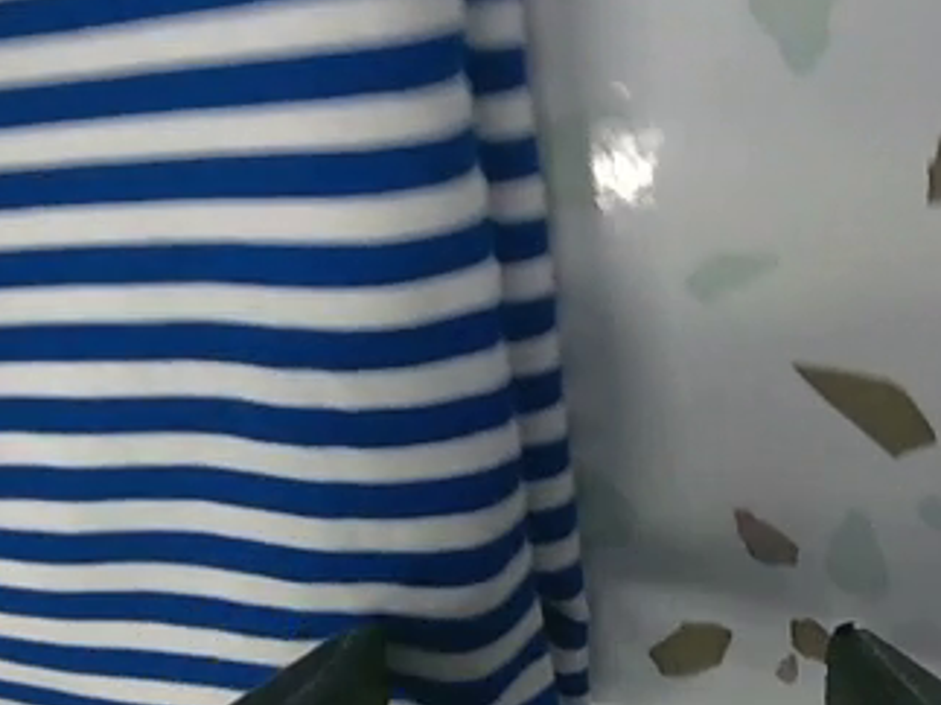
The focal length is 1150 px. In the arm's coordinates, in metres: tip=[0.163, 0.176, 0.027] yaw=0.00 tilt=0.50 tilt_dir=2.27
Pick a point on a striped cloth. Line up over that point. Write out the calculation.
Striped cloth: pixel (109, 342)
Spot straight below the gripper: (646, 587)
Gap right in the image ≈ -0.064 m
Gap up in the image ≈ 0.037 m
Image right, in the arm's axes = (cos(yaw), sin(yaw)) = (cos(0.00), sin(0.00)) = (1.000, 0.000)
Image up, in the arm's axes = (-sin(yaw), cos(yaw)) = (0.000, 1.000)
Move = gap right × image right + gap up × image up = -0.064 × (1.000, 0.000) + 0.037 × (0.000, 1.000) = (-0.064, 0.037) m
Target = tip + move = (0.163, 0.176) + (-0.064, 0.037) = (0.099, 0.213) m
Length of the move = √((-0.064)² + 0.037²) = 0.074 m
Lined up before the move (within 0.02 m)? 0.074 ≥ 0.02, so no
